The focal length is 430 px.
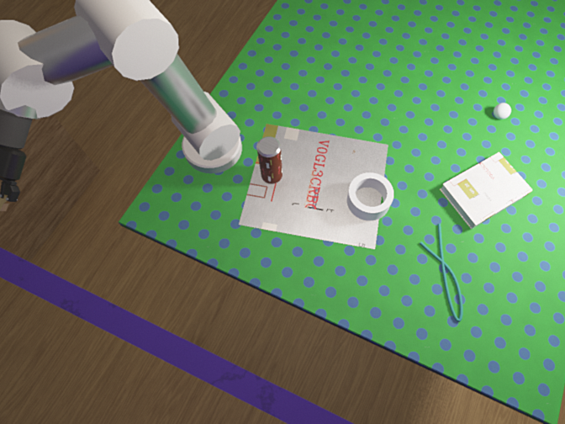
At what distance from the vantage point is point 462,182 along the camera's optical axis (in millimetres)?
1011

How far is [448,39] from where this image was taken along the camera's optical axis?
123.9cm

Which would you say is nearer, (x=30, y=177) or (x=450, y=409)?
(x=450, y=409)

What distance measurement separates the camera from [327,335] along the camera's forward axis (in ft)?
5.852

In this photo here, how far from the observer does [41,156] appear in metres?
1.777

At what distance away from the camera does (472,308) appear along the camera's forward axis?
91.4 centimetres

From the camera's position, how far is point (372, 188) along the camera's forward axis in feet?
3.421

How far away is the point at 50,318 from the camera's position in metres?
1.861

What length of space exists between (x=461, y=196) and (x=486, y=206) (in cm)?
6.3

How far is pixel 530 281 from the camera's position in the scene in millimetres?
933

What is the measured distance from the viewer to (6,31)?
724 millimetres

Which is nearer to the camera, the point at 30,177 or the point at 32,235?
the point at 30,177

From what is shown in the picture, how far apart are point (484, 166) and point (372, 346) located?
3.289 ft

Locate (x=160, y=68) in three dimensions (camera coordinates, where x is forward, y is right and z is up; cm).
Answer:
(72.3, -20.0, 23.6)

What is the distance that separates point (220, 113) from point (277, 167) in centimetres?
17.4

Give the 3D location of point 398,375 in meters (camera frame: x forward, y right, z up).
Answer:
(1.706, 0.473, -0.667)

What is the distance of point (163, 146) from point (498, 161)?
1635 mm

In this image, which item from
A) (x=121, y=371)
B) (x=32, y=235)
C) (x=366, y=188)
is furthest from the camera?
(x=32, y=235)

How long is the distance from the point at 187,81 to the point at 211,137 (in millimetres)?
158

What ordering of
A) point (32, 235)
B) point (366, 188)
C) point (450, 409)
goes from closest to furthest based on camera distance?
point (366, 188), point (450, 409), point (32, 235)

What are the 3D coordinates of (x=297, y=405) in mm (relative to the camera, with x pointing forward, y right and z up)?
(319, 11, -144)

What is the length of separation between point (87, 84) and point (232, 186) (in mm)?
1709
